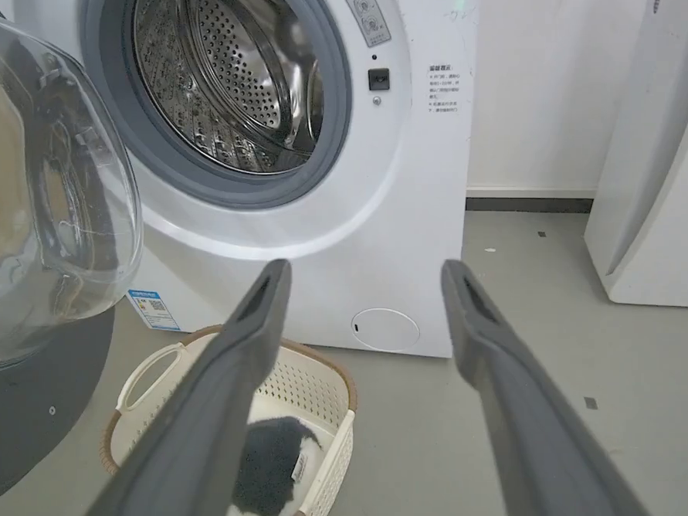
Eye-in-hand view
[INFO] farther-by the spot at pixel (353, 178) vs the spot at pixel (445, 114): 3.7 inches
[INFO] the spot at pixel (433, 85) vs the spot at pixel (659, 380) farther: the spot at pixel (659, 380)
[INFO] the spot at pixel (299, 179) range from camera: 19.6 inches
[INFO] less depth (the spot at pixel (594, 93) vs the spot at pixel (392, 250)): the spot at pixel (392, 250)
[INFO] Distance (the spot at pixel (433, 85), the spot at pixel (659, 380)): 23.4 inches
